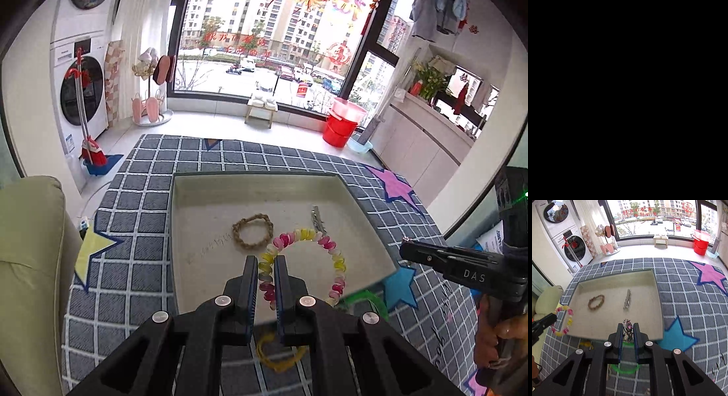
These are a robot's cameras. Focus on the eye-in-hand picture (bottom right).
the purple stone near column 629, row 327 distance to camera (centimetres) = 11.8
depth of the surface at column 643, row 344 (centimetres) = 7.3
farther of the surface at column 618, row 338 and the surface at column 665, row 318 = surface at column 665, row 318
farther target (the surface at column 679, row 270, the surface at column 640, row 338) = surface at column 679, row 270
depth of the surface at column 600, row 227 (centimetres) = 125.6
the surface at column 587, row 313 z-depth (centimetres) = 26.7
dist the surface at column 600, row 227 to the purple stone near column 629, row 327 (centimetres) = 182.6
